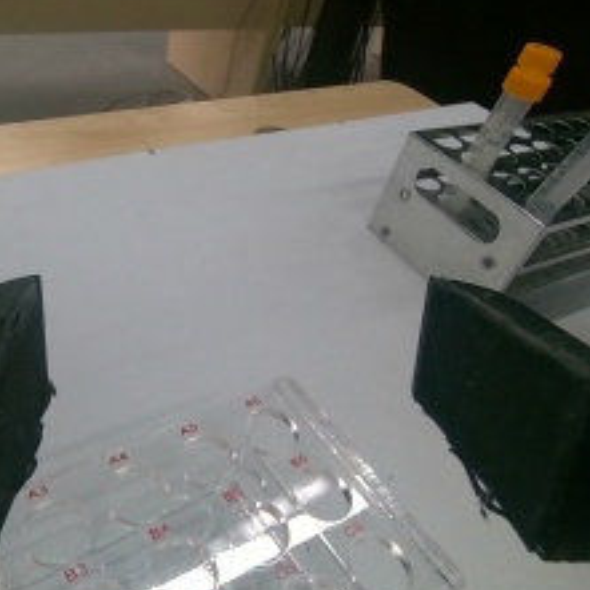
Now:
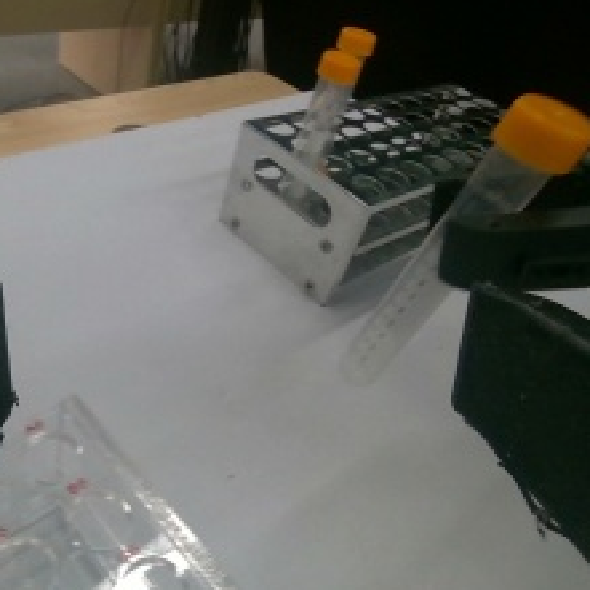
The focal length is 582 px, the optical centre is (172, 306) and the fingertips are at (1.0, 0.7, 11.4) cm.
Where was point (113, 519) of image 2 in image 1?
[335, 495]
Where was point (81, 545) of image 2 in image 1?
[308, 515]
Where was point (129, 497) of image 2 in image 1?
[347, 477]
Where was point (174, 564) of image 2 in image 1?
[397, 546]
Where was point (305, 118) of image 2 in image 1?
[478, 132]
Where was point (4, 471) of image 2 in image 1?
[230, 438]
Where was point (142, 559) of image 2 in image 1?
[366, 537]
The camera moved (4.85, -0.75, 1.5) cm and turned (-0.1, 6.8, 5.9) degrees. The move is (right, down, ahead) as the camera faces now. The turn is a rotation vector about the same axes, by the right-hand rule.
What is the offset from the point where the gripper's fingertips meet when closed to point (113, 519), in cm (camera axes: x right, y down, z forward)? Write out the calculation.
Match in image 1: (335, 495)
Lens distortion: small
With the camera's turn undone = (335, 495) rotated by (0.1, -6.8, -5.9) degrees = (280, 475)
Parallax in x = 280 - 113 = 167 px
Pixels from centre = 280 - 172 = 108 px
Depth = (focal length * move right - pixels from centre * move ahead) / parallax = (582 * 4.85 - 108 * 1.5) / 167 = (2822.7 - 162) / 167 = 2660.7 / 167 = 15.9 cm
Right of the camera = (x - centre x) * depth / focal length = (113 - 172) * 15.9 / 582 = -1.6 cm
Down from the camera = (y - centre y) * depth / focal length = (519 - 306) * 15.9 / 582 = 5.8 cm
From the fingertips = (right, down, depth) - fingertips = (-1.6, 5.8, 15.9) - (1.0, 0.7, 11.4) = (-2.6, 5.1, 4.5) cm
Between the fingers? no
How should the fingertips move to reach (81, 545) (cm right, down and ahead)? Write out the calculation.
Match in image 1: (308, 515)
Lens distortion: small
With the camera's turn undone = (308, 515) rotated by (0.1, -6.8, -5.9) degrees = (257, 498)
Parallax in x = 257 - 81 = 176 px
Pixels from centre = 257 - 172 = 85 px
Depth = (focal length * move right - pixels from centre * move ahead) / parallax = (582 * 4.85 - 85 * 1.5) / 176 = (2822.7 - 127.5) / 176 = 2695.2 / 176 = 15.3 cm
Right of the camera = (x - centre x) * depth / focal length = (81 - 172) * 15.3 / 582 = -2.4 cm
Down from the camera = (y - centre y) * depth / focal length = (545 - 306) * 15.3 / 582 = 6.3 cm
From the fingertips = (right, down, depth) - fingertips = (-2.4, 6.3, 15.3) - (1.0, 0.7, 11.4) = (-3.4, 5.6, 3.9) cm
Between the fingers? no
